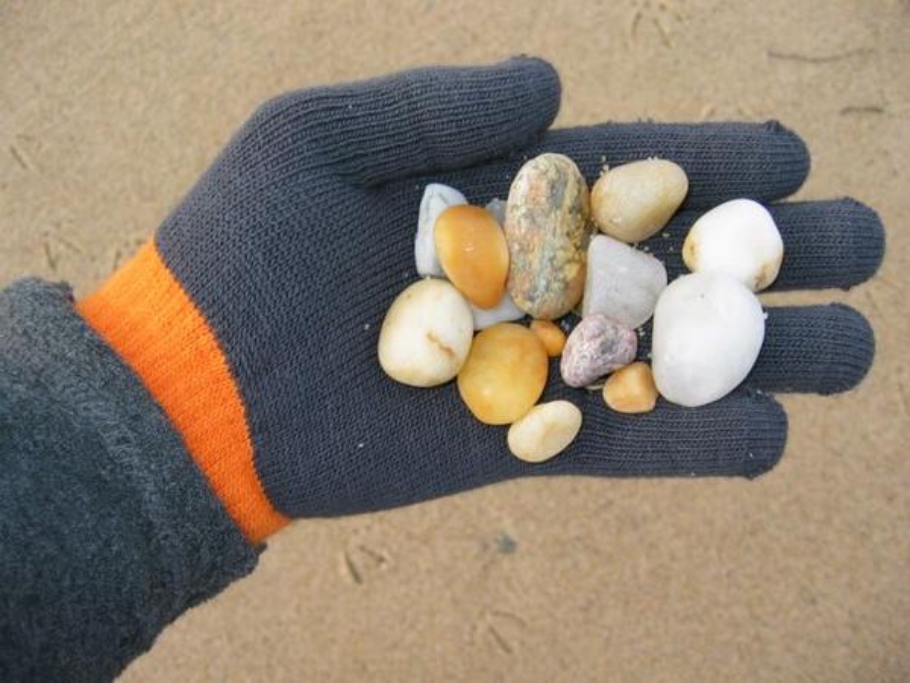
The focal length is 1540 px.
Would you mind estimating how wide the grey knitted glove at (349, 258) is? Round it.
11 centimetres, roughly.

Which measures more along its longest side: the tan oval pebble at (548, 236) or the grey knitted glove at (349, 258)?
Larger one: the grey knitted glove.

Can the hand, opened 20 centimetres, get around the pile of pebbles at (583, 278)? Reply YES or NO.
YES

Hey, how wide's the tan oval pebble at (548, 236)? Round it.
It's about 2 centimetres across.

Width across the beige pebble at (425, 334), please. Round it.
About 2 centimetres, judging by the image.

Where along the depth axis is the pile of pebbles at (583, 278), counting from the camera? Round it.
About 41 centimetres.

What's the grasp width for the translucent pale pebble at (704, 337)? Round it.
I'd put it at 3 centimetres.

